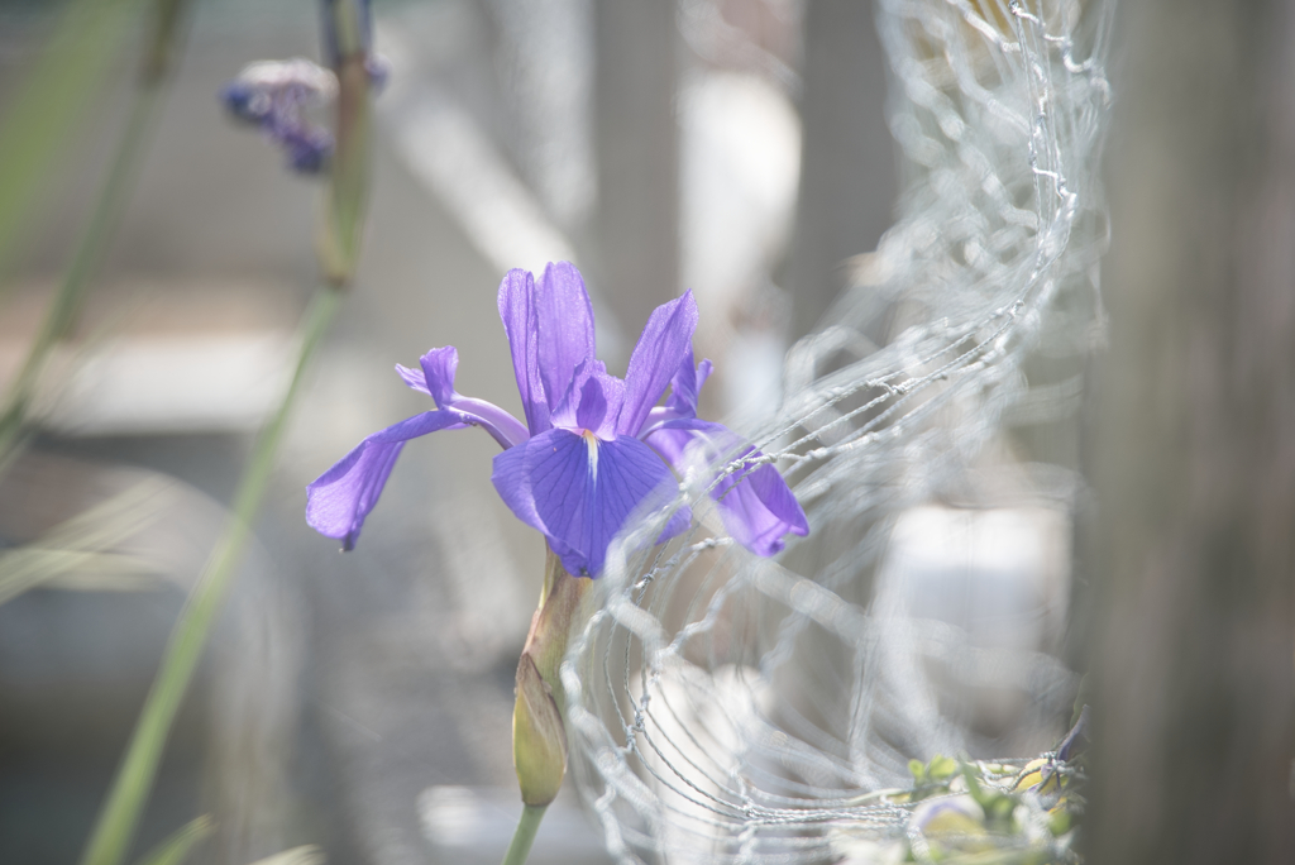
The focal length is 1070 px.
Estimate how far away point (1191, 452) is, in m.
0.181
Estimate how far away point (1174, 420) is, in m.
0.182
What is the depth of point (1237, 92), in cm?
17.2
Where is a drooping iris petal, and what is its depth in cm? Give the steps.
Pixel: (579, 491)
Opposite edges: (493, 483), (686, 515)
Size in the image = sqrt((686 - 493)^2 + (515 - 483)^2) = 196 px
Real size: about 3.1 cm
Distance = focal length * real size / size in the image = 1070 * 3.1 / 196 = 16.9 cm
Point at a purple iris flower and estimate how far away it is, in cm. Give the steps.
Pixel: (574, 433)
Opposite edges: (325, 472), (779, 476)
Size in the image = sqrt((779 - 325)^2 + (476 - 472)^2) = 454 px
Real size: about 7.9 cm
Distance = focal length * real size / size in the image = 1070 * 7.9 / 454 = 18.6 cm
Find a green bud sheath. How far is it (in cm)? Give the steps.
Pixel: (546, 686)
Opposite edges: (531, 804), (559, 560)
Size in the image = sqrt((559 - 531)^2 + (804 - 560)^2) = 246 px
Real size: about 4.1 cm
Distance = focal length * real size / size in the image = 1070 * 4.1 / 246 = 17.8 cm
